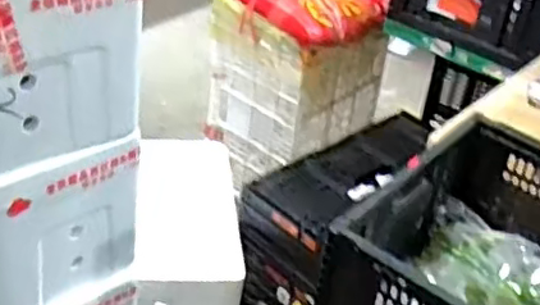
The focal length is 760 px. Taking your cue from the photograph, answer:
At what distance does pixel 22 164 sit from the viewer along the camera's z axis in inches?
40.62

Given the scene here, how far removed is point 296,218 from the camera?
1.53 meters

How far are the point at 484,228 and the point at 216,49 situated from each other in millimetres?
892

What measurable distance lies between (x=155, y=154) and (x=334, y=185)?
16.44 inches

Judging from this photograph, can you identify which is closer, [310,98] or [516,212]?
[516,212]

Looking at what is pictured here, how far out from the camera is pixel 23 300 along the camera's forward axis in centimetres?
113.9

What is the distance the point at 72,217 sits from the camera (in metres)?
1.13

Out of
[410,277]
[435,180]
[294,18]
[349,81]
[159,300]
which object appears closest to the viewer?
[410,277]

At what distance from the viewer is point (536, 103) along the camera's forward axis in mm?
1142

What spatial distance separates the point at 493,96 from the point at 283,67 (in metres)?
0.55

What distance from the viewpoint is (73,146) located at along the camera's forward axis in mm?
1070

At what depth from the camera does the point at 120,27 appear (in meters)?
1.02

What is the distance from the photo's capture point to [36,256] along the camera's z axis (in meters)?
1.12

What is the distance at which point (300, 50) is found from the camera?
167.6 cm

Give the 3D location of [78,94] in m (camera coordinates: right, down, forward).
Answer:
(-0.262, -0.079, 1.033)

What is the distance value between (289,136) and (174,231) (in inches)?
14.77

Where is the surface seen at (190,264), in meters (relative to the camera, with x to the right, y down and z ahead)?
(-0.164, 0.229, 1.538)

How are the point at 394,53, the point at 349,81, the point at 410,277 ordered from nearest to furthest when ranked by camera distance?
1. the point at 410,277
2. the point at 349,81
3. the point at 394,53

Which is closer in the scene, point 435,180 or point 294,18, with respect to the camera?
point 435,180

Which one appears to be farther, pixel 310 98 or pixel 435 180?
pixel 310 98

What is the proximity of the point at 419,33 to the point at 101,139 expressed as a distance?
87.8 centimetres

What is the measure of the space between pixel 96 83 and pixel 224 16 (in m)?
0.79

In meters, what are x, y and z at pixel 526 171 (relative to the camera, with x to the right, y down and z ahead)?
(0.383, 0.028, 1.135)
